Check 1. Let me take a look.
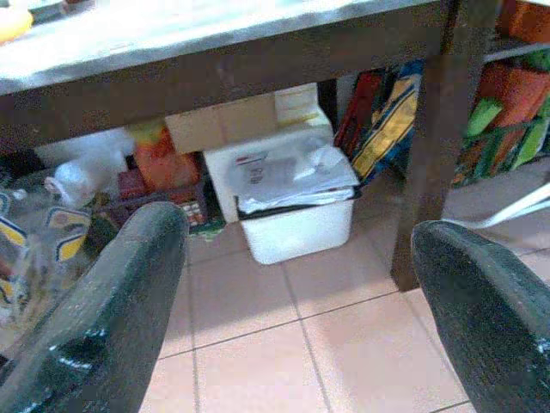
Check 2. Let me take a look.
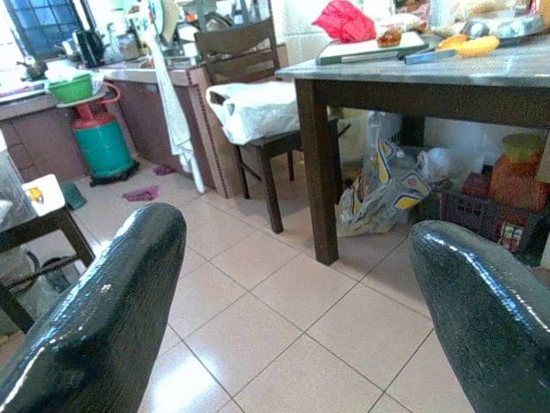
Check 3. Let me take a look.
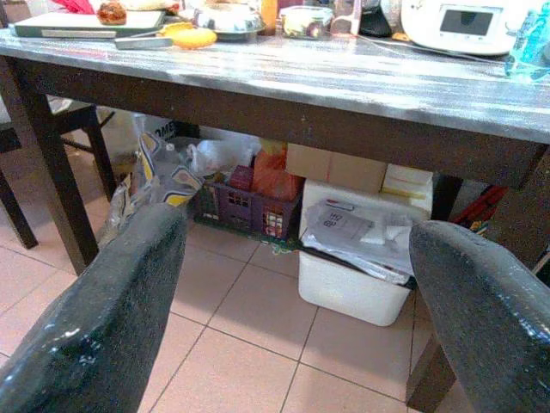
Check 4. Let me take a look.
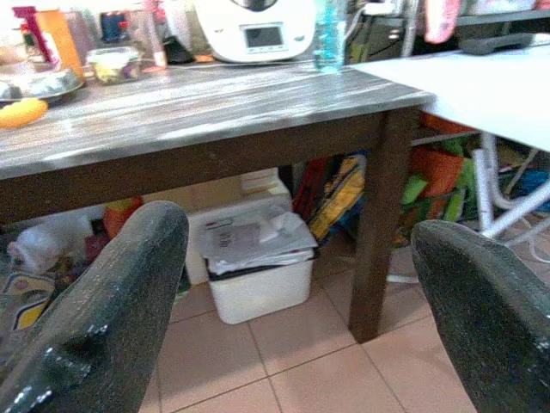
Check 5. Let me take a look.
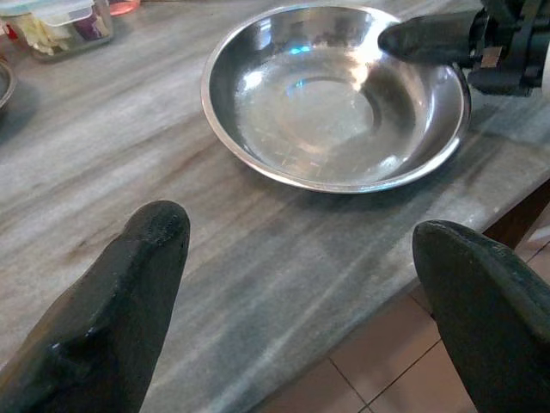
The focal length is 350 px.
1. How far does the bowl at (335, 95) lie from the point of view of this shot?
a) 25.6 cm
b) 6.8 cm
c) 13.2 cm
a
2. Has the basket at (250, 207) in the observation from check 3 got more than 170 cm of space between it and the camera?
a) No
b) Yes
a
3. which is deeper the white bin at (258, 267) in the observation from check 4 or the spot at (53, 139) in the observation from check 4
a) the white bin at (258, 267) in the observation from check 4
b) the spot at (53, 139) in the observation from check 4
a
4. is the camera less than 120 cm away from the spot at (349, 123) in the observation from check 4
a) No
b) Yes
b
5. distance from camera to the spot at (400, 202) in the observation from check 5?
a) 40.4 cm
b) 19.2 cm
b
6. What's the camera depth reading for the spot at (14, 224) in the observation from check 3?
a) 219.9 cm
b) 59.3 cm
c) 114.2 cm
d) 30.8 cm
c
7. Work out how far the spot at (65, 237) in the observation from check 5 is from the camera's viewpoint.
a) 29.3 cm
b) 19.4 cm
b
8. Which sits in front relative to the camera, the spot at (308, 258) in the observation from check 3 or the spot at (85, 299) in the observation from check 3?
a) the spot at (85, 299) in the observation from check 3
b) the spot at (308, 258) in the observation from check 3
a
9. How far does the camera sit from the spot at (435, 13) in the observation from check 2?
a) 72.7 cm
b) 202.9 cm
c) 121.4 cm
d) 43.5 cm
c
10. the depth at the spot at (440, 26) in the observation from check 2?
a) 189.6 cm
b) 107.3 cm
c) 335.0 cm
b
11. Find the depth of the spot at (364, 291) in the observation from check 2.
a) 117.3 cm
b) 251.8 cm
a
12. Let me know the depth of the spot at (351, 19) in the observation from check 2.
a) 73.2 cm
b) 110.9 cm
b
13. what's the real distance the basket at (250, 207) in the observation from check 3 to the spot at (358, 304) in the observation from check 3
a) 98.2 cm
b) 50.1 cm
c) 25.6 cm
b
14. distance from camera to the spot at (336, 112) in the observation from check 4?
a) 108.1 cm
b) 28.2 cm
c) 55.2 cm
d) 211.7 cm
c
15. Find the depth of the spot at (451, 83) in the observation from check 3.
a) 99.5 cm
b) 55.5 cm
b
